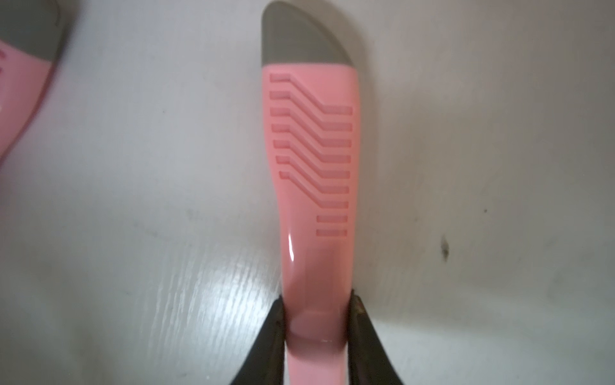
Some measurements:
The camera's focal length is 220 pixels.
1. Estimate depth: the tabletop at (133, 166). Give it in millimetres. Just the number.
85
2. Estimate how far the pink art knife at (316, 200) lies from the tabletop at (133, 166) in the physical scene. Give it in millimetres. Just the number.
74
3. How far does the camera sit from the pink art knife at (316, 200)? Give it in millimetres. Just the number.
76
